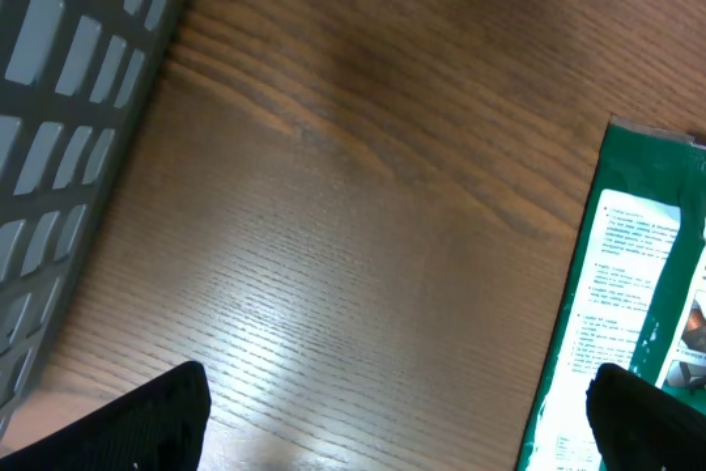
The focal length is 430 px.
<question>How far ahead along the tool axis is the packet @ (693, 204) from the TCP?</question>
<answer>about 18.2 centimeters</answer>
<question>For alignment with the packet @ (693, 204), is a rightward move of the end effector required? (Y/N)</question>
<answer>Y</answer>
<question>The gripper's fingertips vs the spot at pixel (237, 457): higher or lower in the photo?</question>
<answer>higher</answer>
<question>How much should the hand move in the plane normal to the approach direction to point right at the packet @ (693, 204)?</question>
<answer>19.2 centimeters right and 2.9 centimeters down</answer>
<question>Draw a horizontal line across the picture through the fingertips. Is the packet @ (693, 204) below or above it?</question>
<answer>above</answer>
